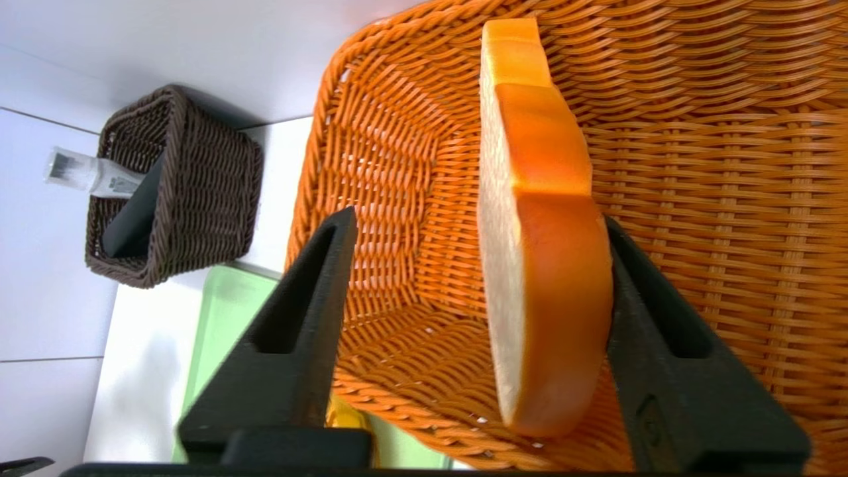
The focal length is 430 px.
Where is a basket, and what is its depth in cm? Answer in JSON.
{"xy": [201, 236], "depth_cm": 42.2}
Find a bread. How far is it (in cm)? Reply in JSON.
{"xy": [546, 259], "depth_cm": 10.2}
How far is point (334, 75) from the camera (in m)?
0.256
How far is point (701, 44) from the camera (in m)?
0.165
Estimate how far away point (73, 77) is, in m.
0.451
